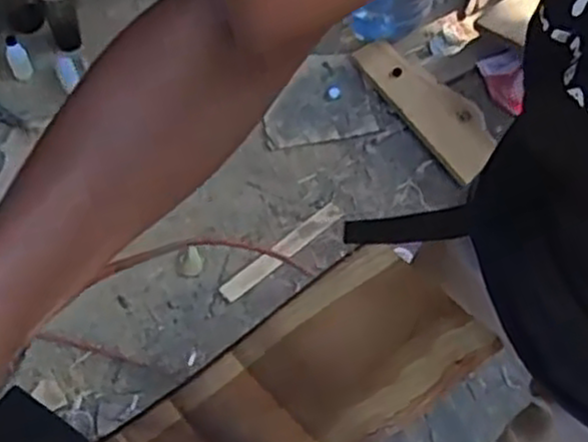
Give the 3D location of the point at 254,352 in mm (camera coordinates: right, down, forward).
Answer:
(-34, 114, 648)

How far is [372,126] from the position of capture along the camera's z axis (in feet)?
5.62

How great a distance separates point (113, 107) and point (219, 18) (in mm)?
74

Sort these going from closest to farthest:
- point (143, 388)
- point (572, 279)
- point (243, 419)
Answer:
point (572, 279) → point (243, 419) → point (143, 388)

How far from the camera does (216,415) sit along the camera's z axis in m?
0.62

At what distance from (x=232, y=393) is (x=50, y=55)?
4.369 feet

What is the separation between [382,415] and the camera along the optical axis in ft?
2.02

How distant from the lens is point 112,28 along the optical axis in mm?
1798

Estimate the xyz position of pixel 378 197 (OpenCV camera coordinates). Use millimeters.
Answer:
(184, -49, 1658)

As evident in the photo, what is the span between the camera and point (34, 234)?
1.188 ft

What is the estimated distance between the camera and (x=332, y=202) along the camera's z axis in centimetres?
164.2

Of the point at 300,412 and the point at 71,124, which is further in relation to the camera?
the point at 300,412

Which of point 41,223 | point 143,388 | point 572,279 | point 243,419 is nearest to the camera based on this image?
point 41,223

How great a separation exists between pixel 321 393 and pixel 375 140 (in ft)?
3.70

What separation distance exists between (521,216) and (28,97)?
1402mm

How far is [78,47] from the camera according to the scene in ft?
5.60

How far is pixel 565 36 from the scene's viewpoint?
33.3cm

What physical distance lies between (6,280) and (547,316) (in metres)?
0.36

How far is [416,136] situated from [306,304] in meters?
1.12

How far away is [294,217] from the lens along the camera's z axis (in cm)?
162.8

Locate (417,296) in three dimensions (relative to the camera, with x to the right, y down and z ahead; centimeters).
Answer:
(11.2, 6.9, 68.2)

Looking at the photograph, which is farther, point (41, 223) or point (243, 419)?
point (243, 419)
